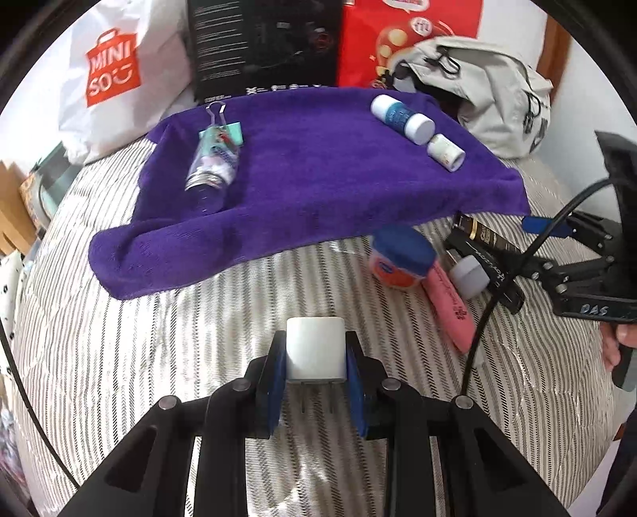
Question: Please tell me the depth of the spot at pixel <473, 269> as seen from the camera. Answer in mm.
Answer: 131

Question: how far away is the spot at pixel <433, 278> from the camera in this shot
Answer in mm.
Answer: 137

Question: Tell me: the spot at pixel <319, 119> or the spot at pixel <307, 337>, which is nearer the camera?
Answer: spot at pixel <307, 337>

